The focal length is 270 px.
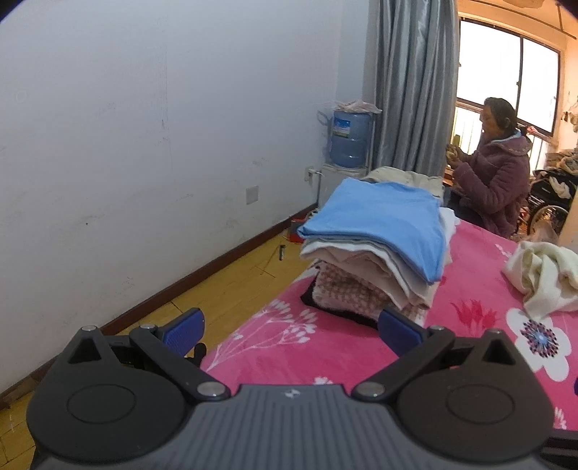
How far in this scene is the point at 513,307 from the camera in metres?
0.501

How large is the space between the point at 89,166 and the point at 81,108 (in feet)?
0.640

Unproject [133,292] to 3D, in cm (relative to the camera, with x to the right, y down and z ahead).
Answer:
(-64.0, 17.0, 95.0)

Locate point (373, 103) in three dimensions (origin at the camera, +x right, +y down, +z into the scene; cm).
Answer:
(54.2, -97.9, 156.9)

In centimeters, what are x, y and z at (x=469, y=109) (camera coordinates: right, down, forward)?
(196.7, -155.5, 224.1)

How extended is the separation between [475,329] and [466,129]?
9.450 feet

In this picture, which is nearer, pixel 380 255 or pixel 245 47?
pixel 380 255

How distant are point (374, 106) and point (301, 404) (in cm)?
176.1

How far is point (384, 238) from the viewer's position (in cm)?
38.7

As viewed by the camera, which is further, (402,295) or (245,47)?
(245,47)

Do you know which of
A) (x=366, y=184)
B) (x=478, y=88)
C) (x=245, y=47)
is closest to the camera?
(x=366, y=184)

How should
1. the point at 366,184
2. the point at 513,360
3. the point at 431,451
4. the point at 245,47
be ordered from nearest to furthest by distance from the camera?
the point at 431,451 < the point at 513,360 < the point at 366,184 < the point at 245,47

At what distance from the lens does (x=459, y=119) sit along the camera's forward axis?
2.340 metres

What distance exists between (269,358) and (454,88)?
5.718ft

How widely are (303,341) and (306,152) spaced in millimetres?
1361

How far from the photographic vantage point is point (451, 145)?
1152 mm

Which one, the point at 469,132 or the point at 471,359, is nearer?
the point at 471,359

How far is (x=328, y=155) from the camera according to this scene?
1.792 m

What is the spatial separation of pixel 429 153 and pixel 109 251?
1.785m

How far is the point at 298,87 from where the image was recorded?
1.311 metres

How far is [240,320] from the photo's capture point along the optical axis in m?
1.076

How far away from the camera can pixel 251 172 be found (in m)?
1.287

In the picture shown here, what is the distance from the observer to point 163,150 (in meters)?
0.869
